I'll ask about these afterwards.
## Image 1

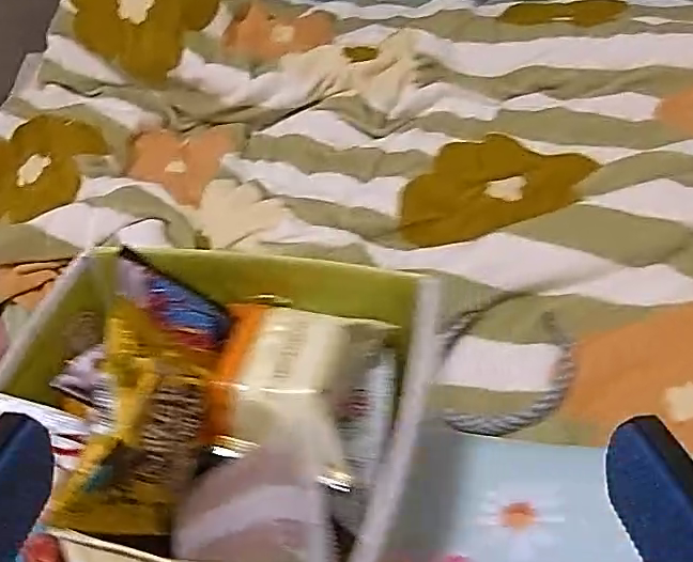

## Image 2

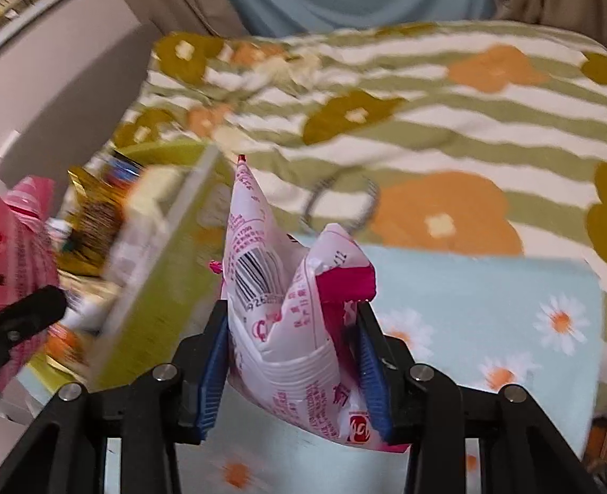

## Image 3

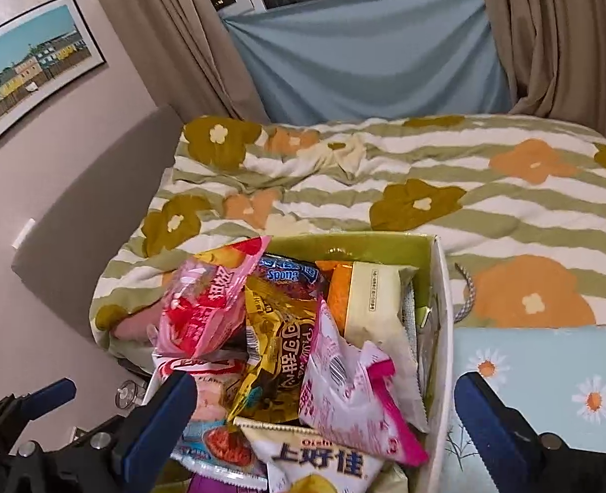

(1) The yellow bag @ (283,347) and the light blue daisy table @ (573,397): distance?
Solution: 12 inches
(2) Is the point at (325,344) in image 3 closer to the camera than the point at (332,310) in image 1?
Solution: yes
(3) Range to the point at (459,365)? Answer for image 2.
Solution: 9 inches
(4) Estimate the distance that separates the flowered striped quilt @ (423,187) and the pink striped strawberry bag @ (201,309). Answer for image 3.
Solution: 29 inches
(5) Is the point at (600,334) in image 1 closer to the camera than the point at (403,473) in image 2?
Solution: no
